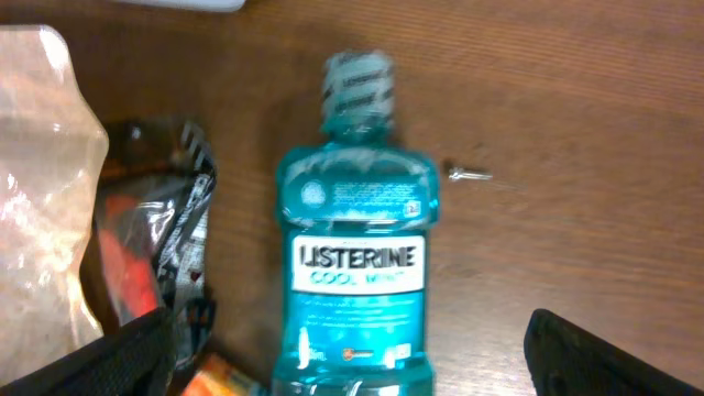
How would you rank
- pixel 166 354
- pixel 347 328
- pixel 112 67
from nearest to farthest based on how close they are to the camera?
1. pixel 166 354
2. pixel 347 328
3. pixel 112 67

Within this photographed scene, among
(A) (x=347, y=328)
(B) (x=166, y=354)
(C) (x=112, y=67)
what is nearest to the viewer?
(B) (x=166, y=354)

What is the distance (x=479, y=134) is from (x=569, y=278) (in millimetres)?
95

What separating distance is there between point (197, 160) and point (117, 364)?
0.11 meters

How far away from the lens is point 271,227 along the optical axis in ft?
0.62

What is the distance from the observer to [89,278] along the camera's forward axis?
16.7cm

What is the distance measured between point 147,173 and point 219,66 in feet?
0.22

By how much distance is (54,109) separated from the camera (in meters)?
0.15

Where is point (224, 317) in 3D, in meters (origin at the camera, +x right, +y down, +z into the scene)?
(-0.067, 0.065, 0.191)

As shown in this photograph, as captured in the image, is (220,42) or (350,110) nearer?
(350,110)

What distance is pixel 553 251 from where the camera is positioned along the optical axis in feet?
0.65

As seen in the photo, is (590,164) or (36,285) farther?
(590,164)

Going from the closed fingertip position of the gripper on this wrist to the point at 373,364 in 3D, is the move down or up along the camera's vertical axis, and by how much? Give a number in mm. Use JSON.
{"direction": "down", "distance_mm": 39}

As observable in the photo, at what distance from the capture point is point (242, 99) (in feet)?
0.62

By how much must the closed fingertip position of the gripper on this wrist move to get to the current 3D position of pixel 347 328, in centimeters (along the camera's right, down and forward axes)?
(-0.1, 2.3, 6.1)

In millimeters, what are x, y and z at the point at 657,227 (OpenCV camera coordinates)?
(173, 17, 198)

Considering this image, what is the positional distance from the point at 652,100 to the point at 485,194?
0.11 meters

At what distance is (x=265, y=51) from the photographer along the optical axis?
188mm

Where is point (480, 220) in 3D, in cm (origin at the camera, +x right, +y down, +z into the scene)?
(7.2, 1.3, 19.5)

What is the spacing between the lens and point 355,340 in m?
0.15

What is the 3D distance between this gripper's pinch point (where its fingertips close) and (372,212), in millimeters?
63

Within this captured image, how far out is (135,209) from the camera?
157 mm

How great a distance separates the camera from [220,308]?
19.1 centimetres

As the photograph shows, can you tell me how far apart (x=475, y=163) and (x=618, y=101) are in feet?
0.29

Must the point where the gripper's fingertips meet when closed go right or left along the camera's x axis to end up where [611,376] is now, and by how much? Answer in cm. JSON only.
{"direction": "right", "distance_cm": 4.8}

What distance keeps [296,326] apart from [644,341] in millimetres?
196

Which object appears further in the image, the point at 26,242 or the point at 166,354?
the point at 26,242
